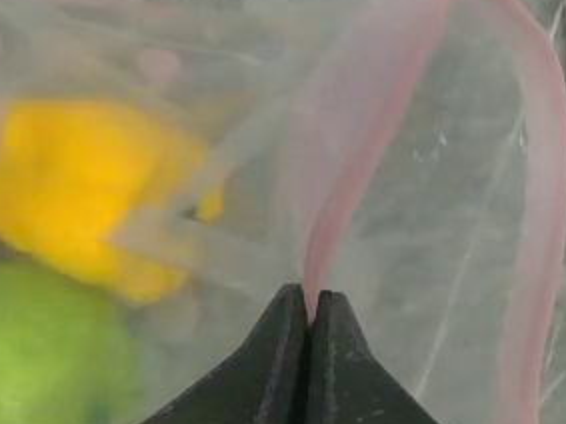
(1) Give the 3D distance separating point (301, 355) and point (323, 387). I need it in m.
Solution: 0.015 metres
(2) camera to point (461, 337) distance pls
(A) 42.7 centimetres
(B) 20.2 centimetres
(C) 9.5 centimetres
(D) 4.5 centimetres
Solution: (A) 42.7 centimetres
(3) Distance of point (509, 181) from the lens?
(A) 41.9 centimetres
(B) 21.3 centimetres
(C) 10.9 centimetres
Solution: (A) 41.9 centimetres
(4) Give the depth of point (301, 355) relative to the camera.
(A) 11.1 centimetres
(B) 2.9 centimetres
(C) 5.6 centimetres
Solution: (A) 11.1 centimetres
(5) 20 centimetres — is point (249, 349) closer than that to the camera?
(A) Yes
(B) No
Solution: (A) Yes
